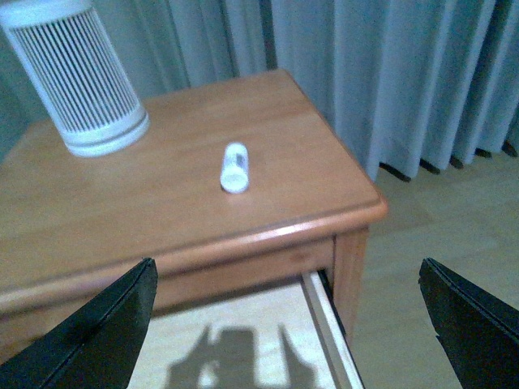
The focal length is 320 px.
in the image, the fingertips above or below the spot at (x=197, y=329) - above
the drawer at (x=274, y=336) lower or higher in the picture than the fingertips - lower
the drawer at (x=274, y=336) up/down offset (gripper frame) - down by 27.2 centimetres
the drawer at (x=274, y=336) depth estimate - 39.1 centimetres
